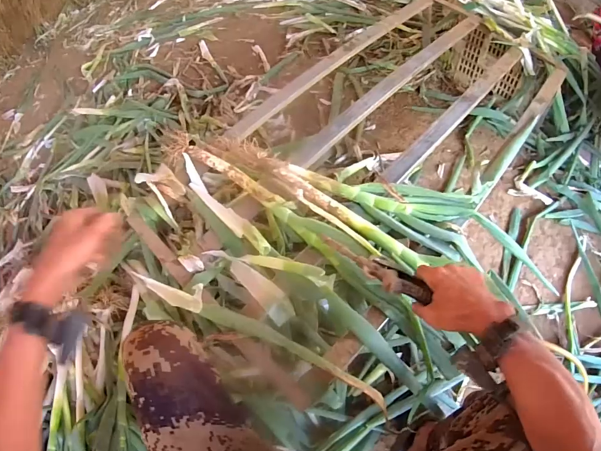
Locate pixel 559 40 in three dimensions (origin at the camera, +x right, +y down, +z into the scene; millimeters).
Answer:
(970, -723, 1052)

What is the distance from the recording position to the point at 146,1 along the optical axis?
1868 mm

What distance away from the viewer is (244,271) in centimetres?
69.4

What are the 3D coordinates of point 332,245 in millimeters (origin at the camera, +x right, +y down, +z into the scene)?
(55, 34, 650)

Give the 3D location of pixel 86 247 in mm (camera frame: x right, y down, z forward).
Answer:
(-246, 21, 388)

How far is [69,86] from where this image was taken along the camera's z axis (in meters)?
1.462

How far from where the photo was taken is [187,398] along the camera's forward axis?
443 millimetres

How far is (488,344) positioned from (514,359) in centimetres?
3.8

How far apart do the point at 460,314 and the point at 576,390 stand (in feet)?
0.587

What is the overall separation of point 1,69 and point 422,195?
254.2cm

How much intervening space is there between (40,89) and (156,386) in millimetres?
1907

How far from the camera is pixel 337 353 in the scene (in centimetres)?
61.6

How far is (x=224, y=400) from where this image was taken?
18.86 inches

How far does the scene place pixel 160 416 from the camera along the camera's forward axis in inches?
16.35

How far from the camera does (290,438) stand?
77.5 cm

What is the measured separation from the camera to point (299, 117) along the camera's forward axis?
1259 millimetres
